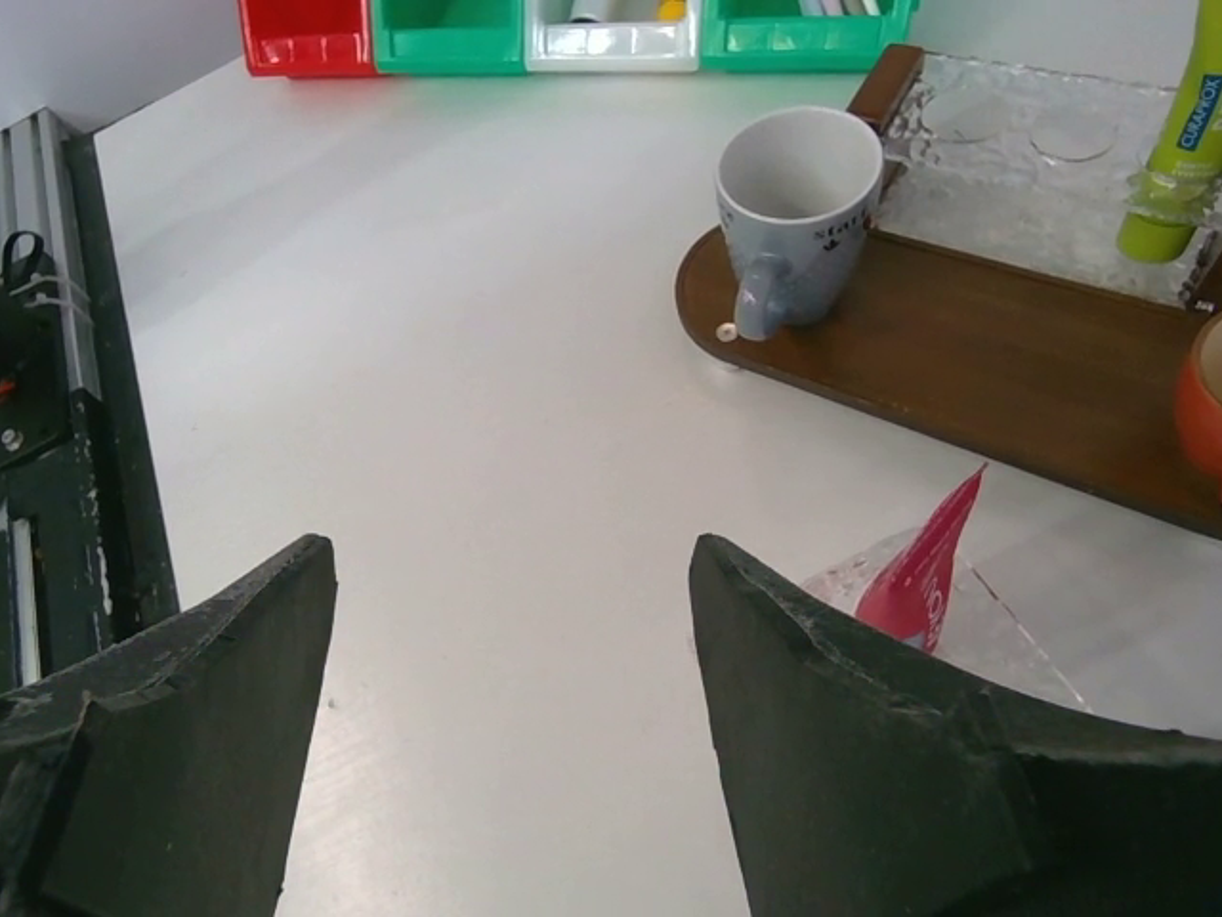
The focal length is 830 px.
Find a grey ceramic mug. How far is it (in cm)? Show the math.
Location: (799, 167)
Opposite edges: (793, 107), (815, 322)
Span in the image = √((815 - 793)² + (322 - 107)²) = 216 px
Physical span ≈ 9.9 cm
Distance = focal length · physical span / span in the image = 830 · 9.9 / 216 = 38.0 cm
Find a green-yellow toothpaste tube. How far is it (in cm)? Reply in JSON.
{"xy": [1203, 144], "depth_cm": 34.1}
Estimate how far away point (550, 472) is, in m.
0.438
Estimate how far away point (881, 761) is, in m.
0.073
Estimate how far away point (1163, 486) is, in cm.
33.4
